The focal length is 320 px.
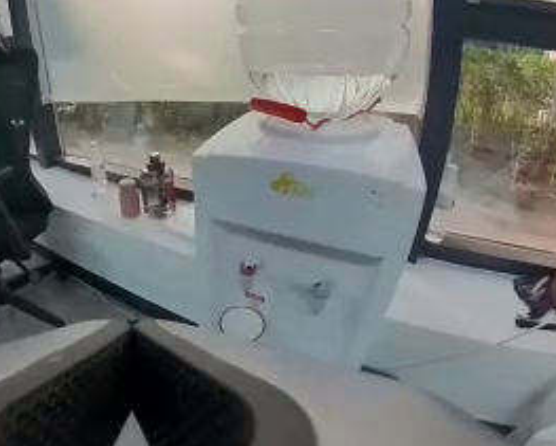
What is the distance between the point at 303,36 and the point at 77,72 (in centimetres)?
130.3

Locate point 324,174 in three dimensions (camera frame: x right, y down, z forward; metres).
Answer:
(0.056, -0.057, 0.400)

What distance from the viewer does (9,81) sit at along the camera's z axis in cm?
72.8

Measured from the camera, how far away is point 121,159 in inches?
53.32

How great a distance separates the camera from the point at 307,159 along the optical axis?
411mm

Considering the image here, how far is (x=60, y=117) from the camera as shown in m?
1.332

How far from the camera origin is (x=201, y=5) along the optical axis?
90.1 centimetres

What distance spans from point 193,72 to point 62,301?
1.105 meters

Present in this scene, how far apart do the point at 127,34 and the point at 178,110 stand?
37.7 cm

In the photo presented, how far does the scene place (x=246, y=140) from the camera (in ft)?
1.531

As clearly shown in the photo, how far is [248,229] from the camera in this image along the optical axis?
1.581ft

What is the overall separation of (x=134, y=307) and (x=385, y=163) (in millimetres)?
1143

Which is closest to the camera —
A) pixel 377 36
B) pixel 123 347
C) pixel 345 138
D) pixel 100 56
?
pixel 123 347

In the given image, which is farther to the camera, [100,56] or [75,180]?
[75,180]

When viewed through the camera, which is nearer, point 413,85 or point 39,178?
point 413,85

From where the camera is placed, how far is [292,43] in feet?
1.229

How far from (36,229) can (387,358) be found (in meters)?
1.161

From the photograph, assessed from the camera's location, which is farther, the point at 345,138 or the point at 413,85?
the point at 413,85

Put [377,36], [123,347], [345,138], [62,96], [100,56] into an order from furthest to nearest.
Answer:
[62,96]
[100,56]
[345,138]
[377,36]
[123,347]

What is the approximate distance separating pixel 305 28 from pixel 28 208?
105.6 centimetres

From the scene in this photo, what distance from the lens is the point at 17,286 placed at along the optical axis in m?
1.017

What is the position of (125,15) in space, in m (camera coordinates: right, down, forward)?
(-0.529, -0.798, 0.963)

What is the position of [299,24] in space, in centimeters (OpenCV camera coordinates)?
(4.1, -23.4, 35.7)
